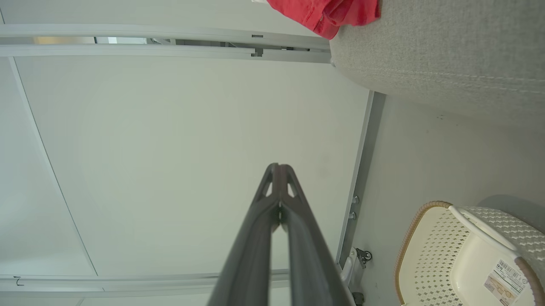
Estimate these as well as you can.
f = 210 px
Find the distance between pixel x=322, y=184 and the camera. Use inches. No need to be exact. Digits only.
34
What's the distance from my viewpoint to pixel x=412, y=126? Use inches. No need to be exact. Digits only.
25
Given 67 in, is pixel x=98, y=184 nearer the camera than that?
Yes.
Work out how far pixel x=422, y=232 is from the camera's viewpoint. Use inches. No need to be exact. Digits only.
17
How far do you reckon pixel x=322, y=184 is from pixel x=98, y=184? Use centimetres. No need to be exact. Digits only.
88
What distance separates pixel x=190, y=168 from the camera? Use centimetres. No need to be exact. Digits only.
79
